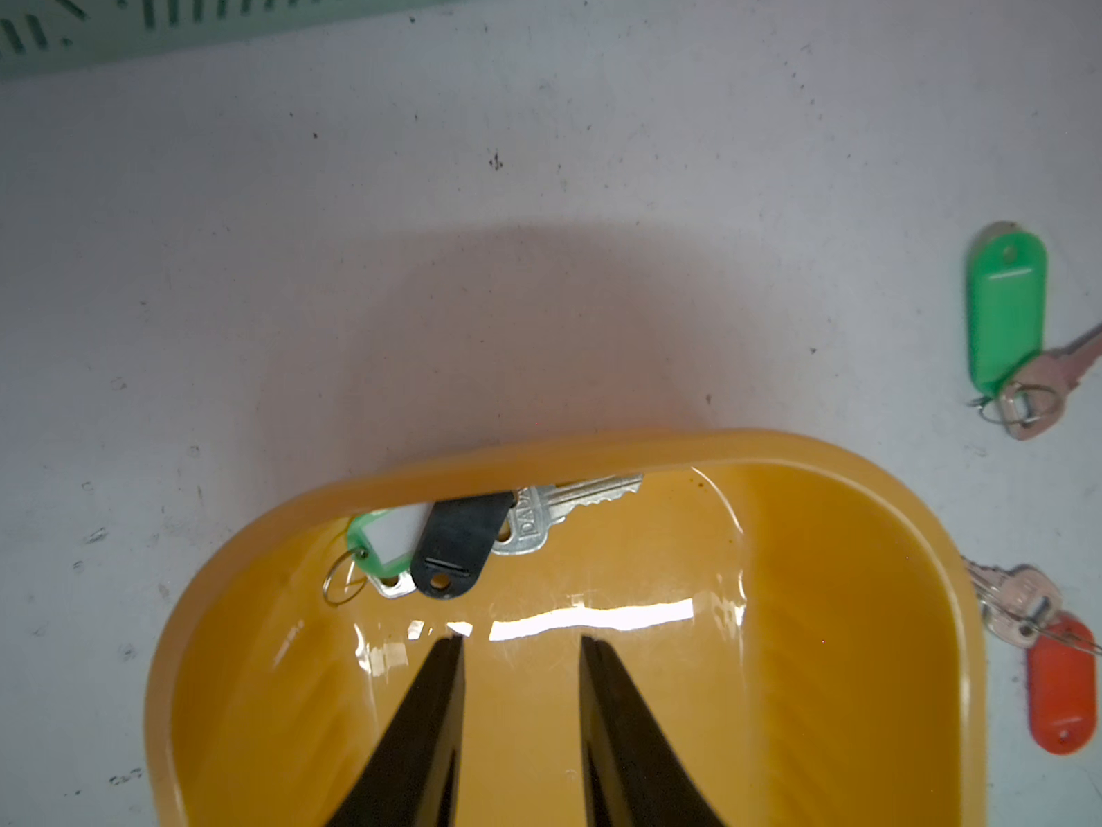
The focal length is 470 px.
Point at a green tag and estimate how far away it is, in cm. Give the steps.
Position in the image: (1007, 262)
Edge pixels: (968, 310), (1044, 310)
Span in pixels = 1044 - 968 = 76 px
Physical span ≈ 2.3 cm
Depth = focal length · physical span / span in pixels = 470 · 2.3 / 76 = 14.2 cm
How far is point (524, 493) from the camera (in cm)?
14.8
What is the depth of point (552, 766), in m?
0.16
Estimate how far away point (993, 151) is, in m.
0.14
